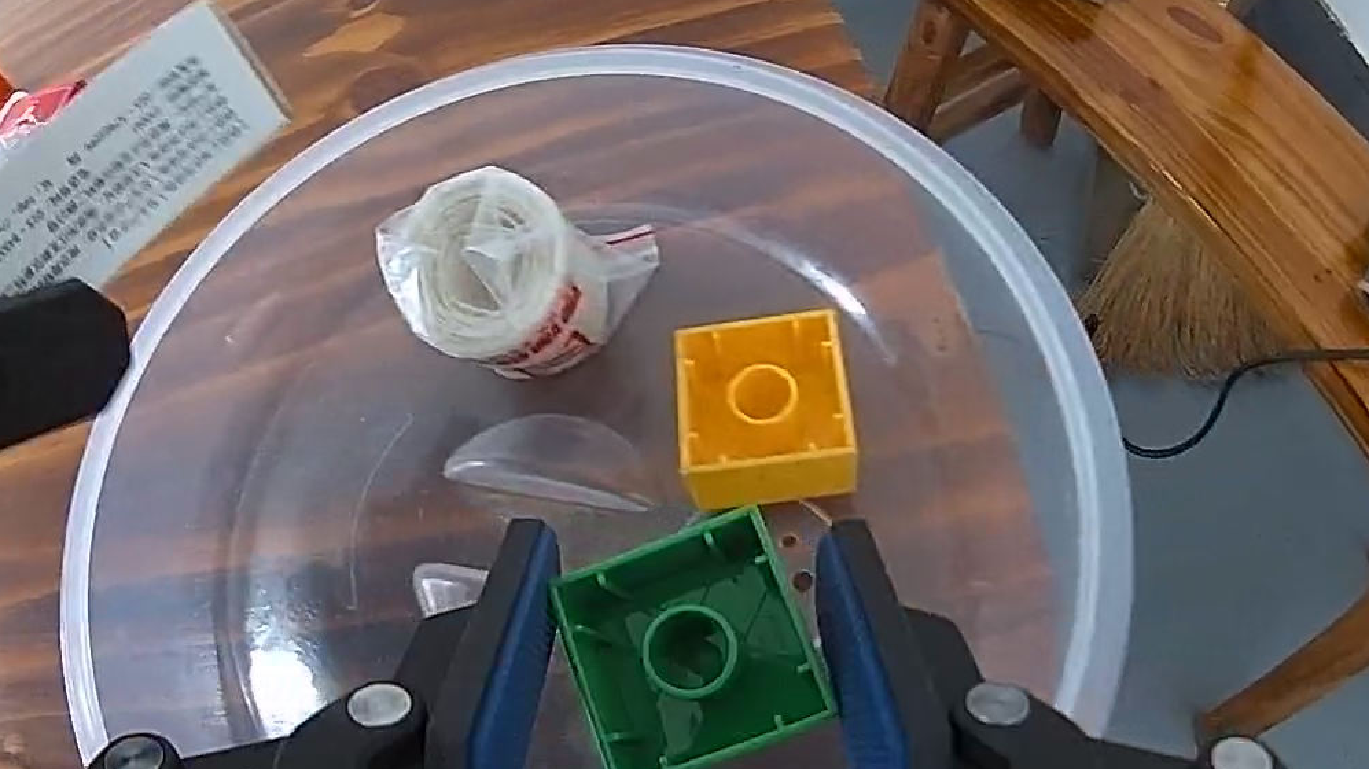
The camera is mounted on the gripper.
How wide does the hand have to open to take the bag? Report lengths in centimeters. about 3.7 cm
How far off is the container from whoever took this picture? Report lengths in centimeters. about 18.0 cm
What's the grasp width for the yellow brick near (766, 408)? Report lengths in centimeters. about 3.3 cm
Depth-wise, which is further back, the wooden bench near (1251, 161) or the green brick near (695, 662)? the wooden bench
